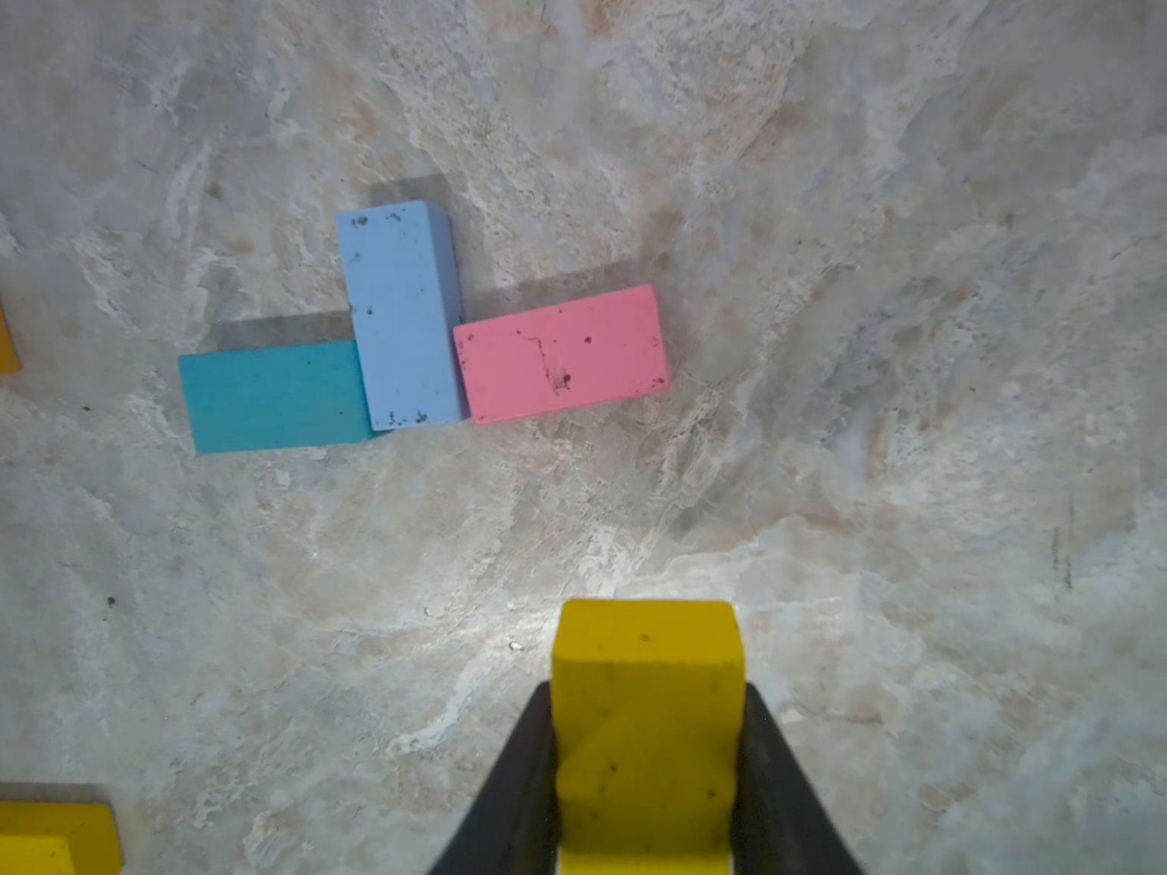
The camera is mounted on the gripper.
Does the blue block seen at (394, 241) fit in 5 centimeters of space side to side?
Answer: yes
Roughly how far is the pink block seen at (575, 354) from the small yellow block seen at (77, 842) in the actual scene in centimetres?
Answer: roughly 26.0 centimeters
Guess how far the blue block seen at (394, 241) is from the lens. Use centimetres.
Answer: roughly 14.7 centimeters
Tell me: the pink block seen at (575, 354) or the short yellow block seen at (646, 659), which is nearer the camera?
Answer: the short yellow block
